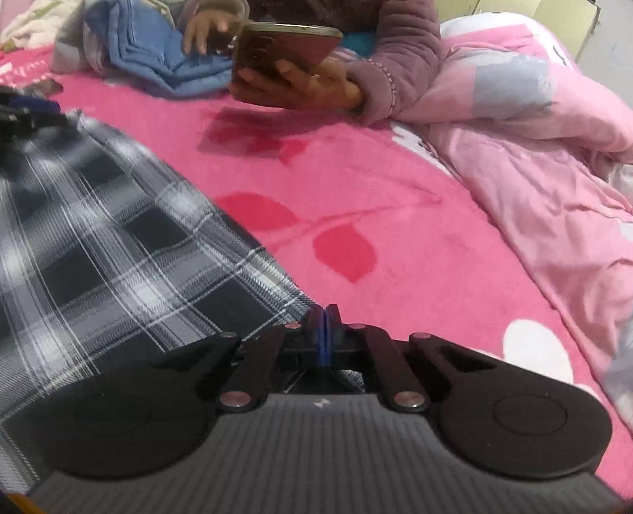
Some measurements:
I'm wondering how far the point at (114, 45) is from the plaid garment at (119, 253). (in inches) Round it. 14 in
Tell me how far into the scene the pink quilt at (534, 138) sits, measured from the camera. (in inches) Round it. 14 in
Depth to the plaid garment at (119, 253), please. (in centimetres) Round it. 15 cm
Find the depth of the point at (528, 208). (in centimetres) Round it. 32 cm
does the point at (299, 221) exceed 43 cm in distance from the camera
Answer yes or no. no
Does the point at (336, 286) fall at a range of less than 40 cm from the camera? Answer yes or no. yes
